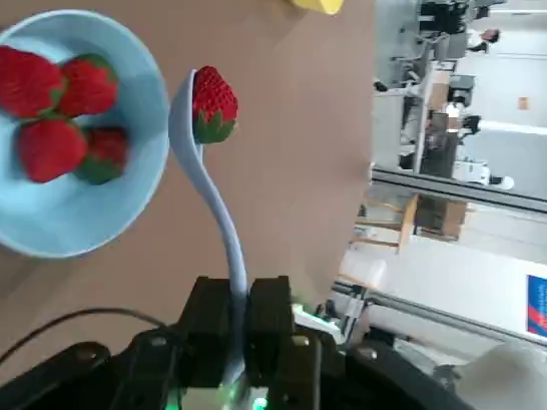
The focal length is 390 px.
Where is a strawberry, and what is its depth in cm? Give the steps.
Pixel: (25, 81)
Edges: (5, 110), (37, 55)
Apparent size = √((37 − 5)² + (110 − 55)²) = 64 px
True size ≈ 2.9 cm
Depth = focal length × true size ÷ apparent size = 390 × 2.9 ÷ 64 = 17.7 cm
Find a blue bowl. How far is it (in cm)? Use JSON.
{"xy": [60, 219], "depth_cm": 21.2}
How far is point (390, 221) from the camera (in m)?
3.273
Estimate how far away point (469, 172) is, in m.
4.323
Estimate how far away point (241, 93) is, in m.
0.406
